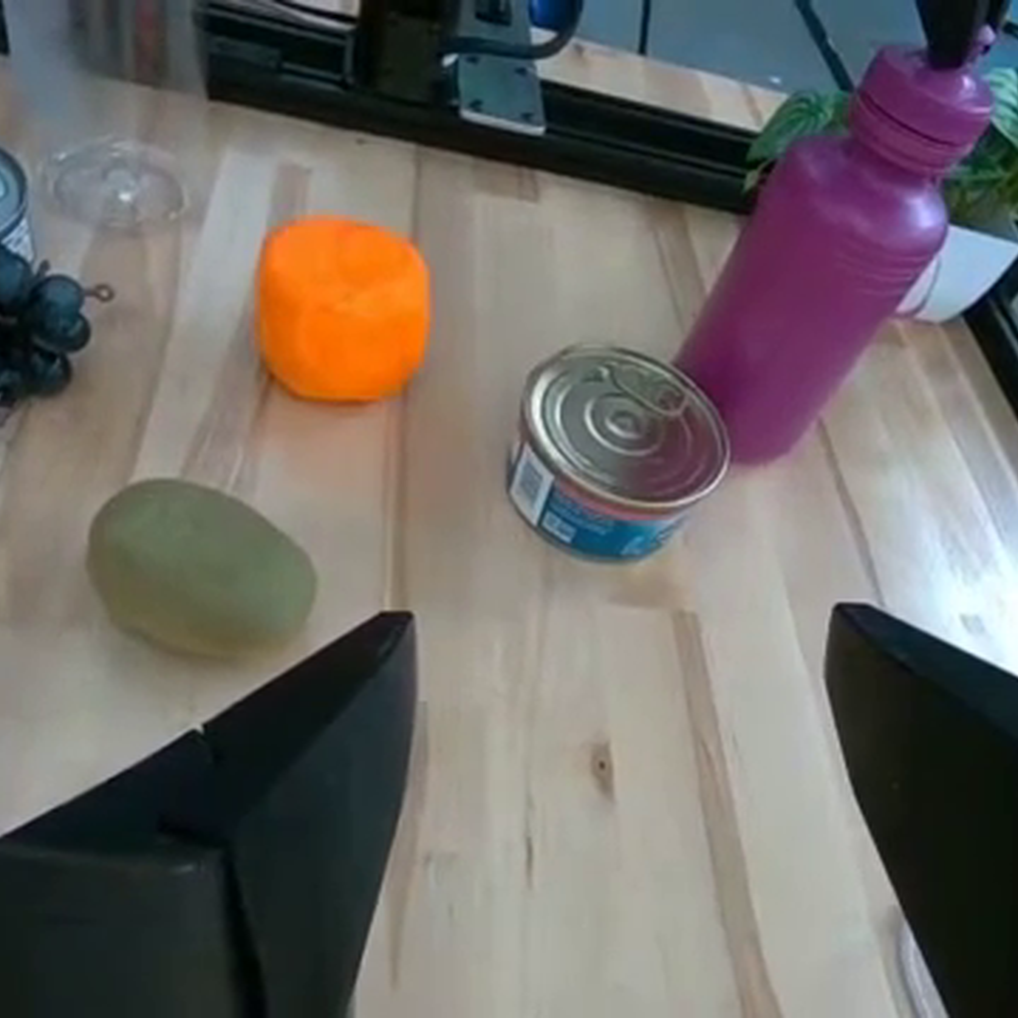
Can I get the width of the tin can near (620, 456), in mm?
My estimate is 80 millimetres.

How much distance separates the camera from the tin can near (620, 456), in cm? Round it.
The depth is 36 centimetres.

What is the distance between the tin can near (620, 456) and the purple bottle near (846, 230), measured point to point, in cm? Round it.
Straight line: 12 centimetres.

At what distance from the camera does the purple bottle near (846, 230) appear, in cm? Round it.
The depth is 34 centimetres.

